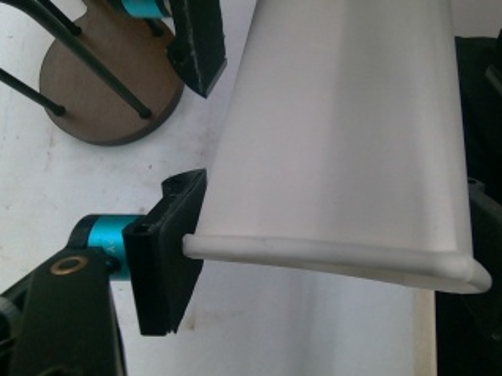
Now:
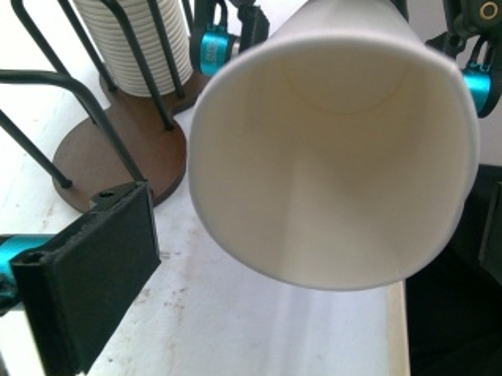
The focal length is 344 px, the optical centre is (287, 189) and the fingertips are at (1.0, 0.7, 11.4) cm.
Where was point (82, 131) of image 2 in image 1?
[61, 49]
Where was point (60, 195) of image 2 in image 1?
[56, 124]
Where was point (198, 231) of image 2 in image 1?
[206, 152]
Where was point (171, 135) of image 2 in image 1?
[161, 41]
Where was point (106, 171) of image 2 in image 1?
[97, 92]
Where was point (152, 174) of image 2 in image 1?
[147, 91]
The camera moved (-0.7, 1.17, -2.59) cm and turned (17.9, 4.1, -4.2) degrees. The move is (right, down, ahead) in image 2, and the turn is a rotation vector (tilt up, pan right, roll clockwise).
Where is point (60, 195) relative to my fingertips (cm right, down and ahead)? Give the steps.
In image 1: (56, 124)
Lens distortion: small
With the camera's turn undone = (56, 124) rotated by (-17.9, -4.1, 4.2) degrees = (25, 214)
Shift in x = 25 - 60 = -35 px
Pixels from centre = 25 - 287 = -262 px
Depth = (focal length * move right - pixels from centre * move ahead) / shift = (344 * (-0.7) - (-262) * (-2.59)) / (-35) = (-240.8 - 678.58) / (-35) = -919.38 / (-35) = 26.3 cm
Right of the camera: about -17.5 cm
Down from the camera: about 0.4 cm
From the fingertips = (right, down, depth) - fingertips = (-17.5, 0.4, 26.3) - (1.0, 0.7, 11.4) = (-18.5, -0.3, 14.9) cm
Between the fingers? no
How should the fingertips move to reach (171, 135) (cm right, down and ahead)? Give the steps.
In image 1: (161, 41)
Lens distortion: small
With the camera's turn undone = (161, 41) rotated by (-17.9, -4.1, 4.2) degrees = (151, 145)
Shift in x = 151 - 171 = -20 px
Pixels from centre = 151 - 287 = -136 px
Depth = (focal length * move right - pixels from centre * move ahead) / shift = (344 * (-0.7) - (-136) * (-2.59)) / (-20) = (-240.8 - 352.24) / (-20) = -593.04 / (-20) = 29.7 cm
Right of the camera = (x - centre x) * depth / focal length = (171 - 287) * 29.7 / 344 = -10.0 cm
Down from the camera = (y - centre y) * depth / focal length = (135 - 189) * 29.7 / 344 = -4.7 cm
From the fingertips = (right, down, depth) - fingertips = (-10.0, -4.7, 29.7) - (1.0, 0.7, 11.4) = (-11.0, -5.4, 18.3) cm
Between the fingers? no
